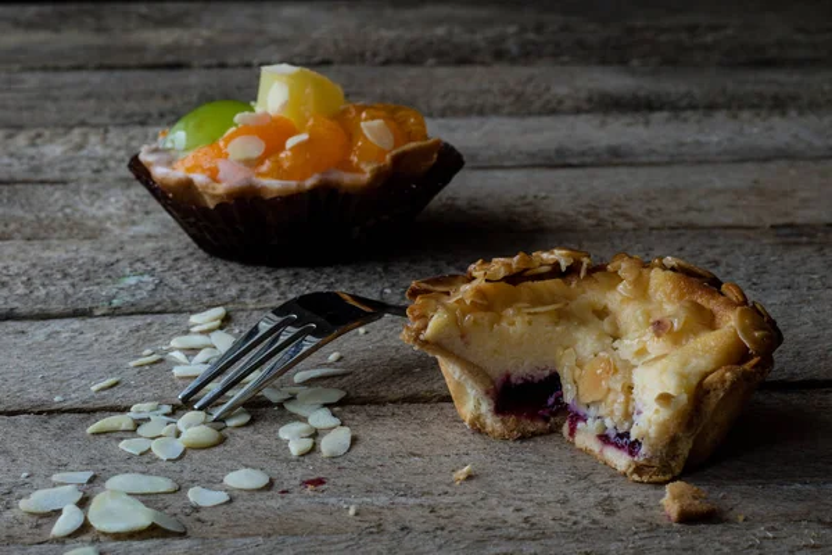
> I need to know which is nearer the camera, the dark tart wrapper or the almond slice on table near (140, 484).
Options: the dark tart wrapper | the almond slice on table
the almond slice on table
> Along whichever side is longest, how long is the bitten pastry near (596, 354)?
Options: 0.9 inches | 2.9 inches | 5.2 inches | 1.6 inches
2.9 inches
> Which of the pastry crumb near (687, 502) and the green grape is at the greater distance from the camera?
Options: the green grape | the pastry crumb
the green grape
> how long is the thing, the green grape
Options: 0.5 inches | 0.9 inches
0.9 inches
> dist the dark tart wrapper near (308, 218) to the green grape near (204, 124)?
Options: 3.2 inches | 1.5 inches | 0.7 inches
1.5 inches
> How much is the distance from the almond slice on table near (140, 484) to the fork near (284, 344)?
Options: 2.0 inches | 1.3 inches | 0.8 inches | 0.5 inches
2.0 inches
